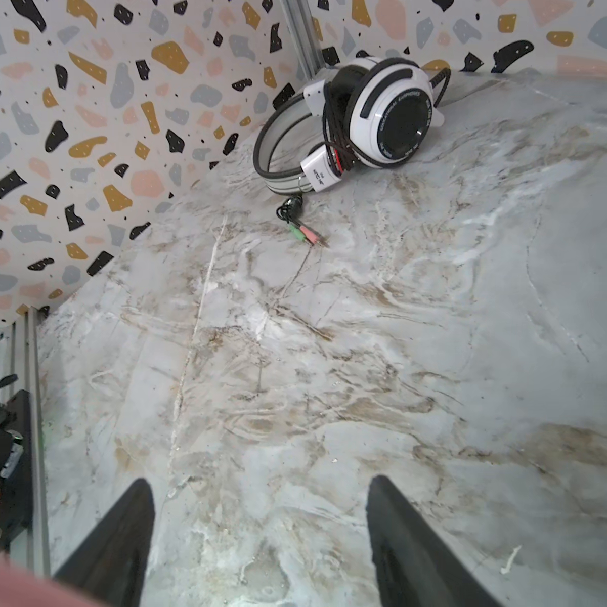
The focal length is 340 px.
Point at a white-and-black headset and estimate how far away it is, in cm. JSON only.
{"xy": [377, 104], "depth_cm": 35.1}
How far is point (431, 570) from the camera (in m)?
0.062
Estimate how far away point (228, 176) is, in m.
0.591
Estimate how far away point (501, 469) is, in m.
0.212
